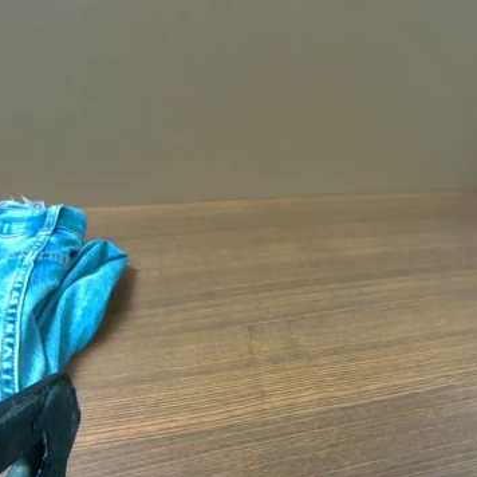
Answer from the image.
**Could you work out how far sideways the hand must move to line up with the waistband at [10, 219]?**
Left by 27.4 cm.

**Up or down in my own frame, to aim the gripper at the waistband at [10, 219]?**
Down.

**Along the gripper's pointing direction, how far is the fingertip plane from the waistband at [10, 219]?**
31.5 cm.

